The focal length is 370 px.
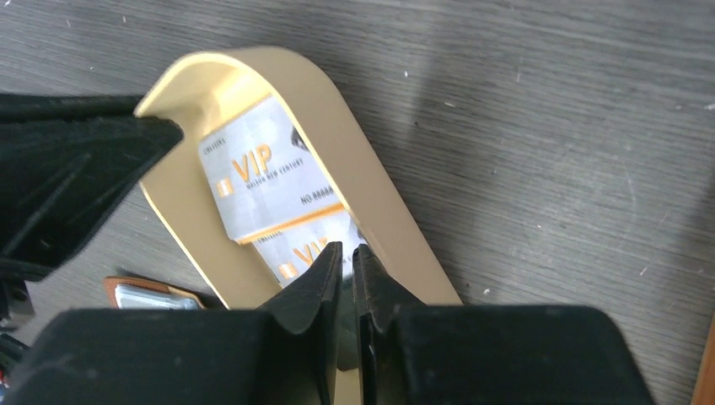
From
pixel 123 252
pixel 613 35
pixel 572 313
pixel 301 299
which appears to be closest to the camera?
pixel 572 313

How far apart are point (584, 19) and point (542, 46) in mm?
14

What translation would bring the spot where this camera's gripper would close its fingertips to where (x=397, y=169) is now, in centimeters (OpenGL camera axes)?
(2.3, 3.5, -1.9)

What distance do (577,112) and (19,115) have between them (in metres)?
0.202

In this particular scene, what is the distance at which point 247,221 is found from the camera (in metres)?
0.183

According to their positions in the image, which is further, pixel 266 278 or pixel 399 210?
pixel 266 278

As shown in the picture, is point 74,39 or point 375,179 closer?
point 375,179

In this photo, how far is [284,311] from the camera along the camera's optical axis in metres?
0.078

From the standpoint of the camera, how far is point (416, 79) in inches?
5.87

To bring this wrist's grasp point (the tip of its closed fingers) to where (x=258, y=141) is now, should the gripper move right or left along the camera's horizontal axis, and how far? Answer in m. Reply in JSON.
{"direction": "left", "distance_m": 0.040}

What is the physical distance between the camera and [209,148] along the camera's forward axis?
0.594 ft

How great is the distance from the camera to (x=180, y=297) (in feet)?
0.865

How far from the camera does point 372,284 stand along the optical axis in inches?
3.83

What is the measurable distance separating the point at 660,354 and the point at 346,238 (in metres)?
0.147

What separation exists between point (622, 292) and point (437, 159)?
0.097 meters

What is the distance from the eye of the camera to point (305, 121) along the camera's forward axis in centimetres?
12.1

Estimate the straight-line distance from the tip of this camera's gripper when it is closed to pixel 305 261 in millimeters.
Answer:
48

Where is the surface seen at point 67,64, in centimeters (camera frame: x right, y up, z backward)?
(-17.1, 8.5, -21.6)

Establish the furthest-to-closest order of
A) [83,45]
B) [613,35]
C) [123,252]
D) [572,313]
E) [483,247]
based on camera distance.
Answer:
[123,252] → [83,45] → [483,247] → [613,35] → [572,313]

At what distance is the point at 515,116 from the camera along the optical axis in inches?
5.57

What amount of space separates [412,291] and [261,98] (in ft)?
0.348

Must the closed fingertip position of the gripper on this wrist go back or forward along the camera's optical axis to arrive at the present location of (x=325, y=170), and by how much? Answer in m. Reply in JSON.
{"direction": "back", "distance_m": 0.028}

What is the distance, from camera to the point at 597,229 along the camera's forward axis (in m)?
0.147

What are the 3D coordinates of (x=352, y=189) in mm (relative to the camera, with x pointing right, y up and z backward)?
(0, 6, -130)

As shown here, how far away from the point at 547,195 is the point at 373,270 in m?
0.087

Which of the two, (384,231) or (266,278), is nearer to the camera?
(384,231)

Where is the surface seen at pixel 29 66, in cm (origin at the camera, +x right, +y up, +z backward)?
(-20.3, 8.9, -22.7)
